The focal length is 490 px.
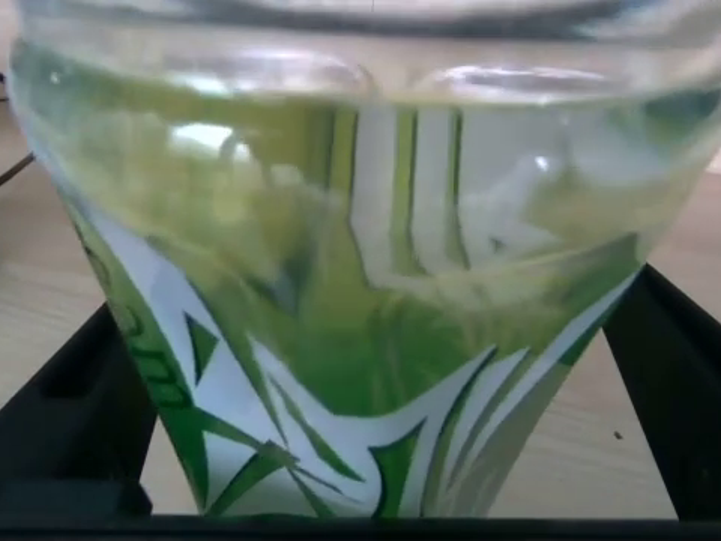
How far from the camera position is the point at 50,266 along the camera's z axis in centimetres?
27.9

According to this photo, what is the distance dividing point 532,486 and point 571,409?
0.044m

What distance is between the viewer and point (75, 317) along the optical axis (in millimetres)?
247

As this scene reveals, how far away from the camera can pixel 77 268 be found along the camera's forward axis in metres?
0.279

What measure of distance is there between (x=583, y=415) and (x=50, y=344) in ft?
0.811

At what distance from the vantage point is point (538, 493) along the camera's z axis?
0.187 metres

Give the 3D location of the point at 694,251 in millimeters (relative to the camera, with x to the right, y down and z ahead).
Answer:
(213, -12, 315)

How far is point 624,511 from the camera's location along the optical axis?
7.19 inches

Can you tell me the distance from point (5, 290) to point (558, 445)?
0.935 ft

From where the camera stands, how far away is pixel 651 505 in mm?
186

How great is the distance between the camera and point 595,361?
0.239m

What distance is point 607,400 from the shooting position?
22.2 centimetres

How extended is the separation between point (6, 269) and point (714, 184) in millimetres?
495

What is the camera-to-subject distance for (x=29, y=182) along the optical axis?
0.354 metres

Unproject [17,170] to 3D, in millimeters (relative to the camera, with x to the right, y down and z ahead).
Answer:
(-256, -75, 363)

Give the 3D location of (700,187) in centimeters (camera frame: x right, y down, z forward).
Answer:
(26.3, -6.4, 38.2)
